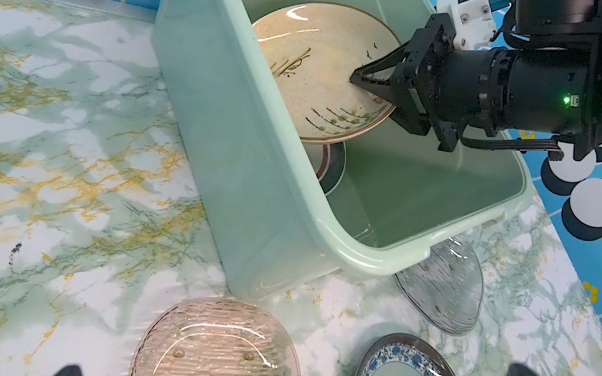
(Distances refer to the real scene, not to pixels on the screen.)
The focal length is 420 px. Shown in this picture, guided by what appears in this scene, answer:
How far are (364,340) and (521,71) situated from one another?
0.955 feet

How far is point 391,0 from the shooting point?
0.47 metres

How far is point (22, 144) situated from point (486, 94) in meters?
0.38

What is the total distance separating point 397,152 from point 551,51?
0.21 meters

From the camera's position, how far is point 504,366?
54.8 cm

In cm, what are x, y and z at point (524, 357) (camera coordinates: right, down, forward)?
(28.6, 19.9, 57.2)

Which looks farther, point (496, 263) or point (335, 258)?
point (496, 263)

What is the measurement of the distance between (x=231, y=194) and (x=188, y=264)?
0.275ft

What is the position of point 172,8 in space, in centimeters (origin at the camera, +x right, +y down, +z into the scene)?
(-12.6, -16.7, 39.8)

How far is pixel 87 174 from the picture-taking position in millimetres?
377

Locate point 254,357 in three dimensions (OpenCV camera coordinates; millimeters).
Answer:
(-42, 139, 393)

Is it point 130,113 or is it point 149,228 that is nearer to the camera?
point 149,228

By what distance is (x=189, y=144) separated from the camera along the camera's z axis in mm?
419

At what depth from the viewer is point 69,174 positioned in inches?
14.54

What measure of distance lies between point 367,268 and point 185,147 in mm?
253

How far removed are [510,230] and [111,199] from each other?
580 mm

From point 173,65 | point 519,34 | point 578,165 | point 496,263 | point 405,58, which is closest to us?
point 519,34

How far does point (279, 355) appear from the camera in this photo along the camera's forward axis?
405mm

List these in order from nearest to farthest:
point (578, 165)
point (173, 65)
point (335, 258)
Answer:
1. point (335, 258)
2. point (173, 65)
3. point (578, 165)

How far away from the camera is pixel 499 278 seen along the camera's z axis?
2.022ft

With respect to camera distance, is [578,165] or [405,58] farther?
[578,165]

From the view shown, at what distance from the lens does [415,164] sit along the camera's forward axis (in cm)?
47.3

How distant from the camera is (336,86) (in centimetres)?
42.9
